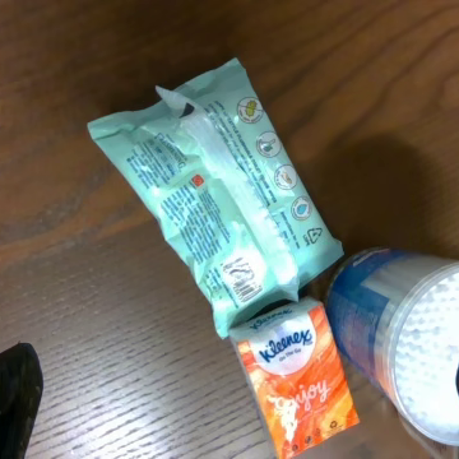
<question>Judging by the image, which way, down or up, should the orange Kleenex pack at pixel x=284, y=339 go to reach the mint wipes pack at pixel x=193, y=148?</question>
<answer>Up</answer>
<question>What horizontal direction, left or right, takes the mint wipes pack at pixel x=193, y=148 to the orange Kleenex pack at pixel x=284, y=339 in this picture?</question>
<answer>Right</answer>
